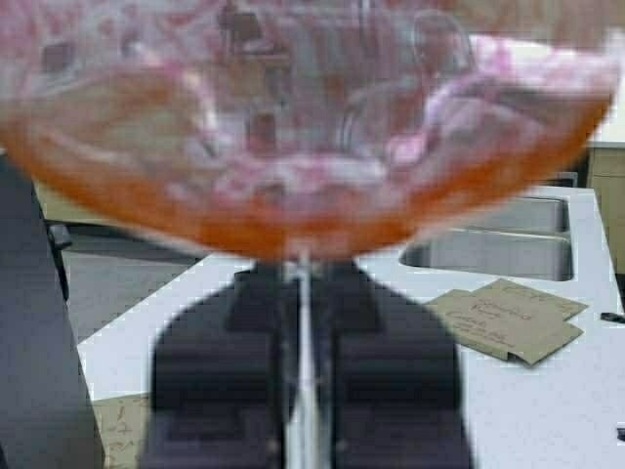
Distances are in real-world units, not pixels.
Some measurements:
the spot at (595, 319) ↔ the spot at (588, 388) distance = 24.1 centimetres
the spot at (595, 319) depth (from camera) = 114.5 centimetres
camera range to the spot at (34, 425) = 58.3 centimetres
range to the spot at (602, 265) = 139.7 centimetres
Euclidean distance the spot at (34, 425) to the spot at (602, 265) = 120.1 centimetres
